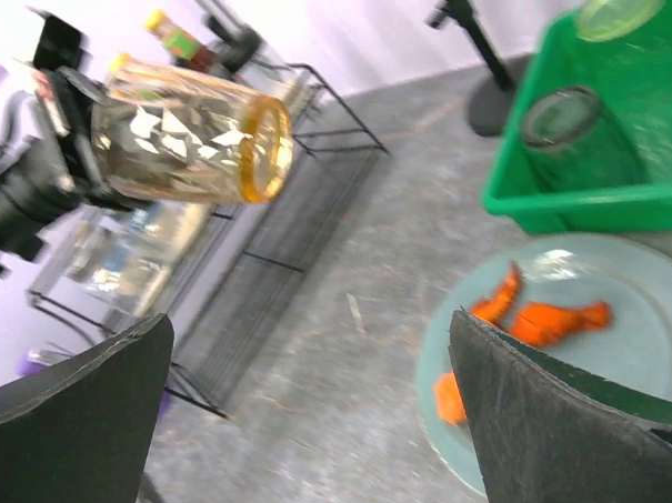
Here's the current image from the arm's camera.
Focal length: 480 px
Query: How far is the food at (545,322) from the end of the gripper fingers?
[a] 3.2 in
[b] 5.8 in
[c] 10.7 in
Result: [c] 10.7 in
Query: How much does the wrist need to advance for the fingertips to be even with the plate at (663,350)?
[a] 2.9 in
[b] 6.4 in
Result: [a] 2.9 in
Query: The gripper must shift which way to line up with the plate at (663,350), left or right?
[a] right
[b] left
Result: [a] right
